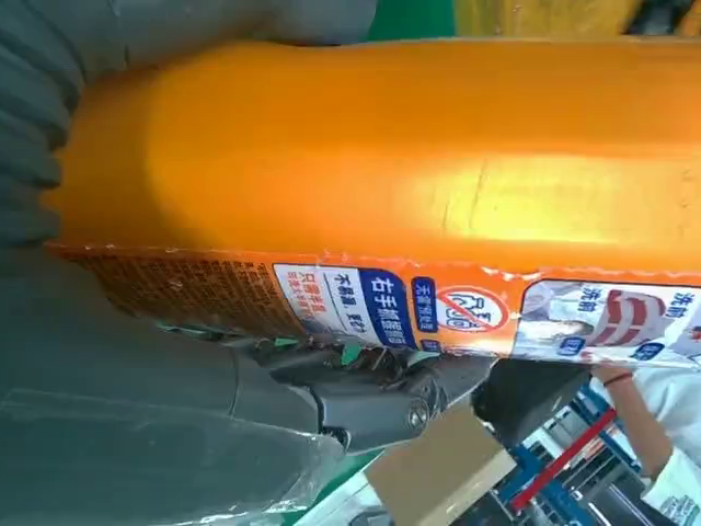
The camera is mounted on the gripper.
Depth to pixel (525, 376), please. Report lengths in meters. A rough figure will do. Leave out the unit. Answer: 0.81
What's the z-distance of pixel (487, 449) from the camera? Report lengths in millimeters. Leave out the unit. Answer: 756
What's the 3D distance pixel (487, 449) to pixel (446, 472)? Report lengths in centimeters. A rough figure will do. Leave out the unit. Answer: 8
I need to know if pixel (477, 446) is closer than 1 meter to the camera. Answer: yes
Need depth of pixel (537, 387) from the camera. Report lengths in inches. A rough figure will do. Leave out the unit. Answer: 32
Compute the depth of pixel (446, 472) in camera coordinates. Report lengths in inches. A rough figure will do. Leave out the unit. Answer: 30
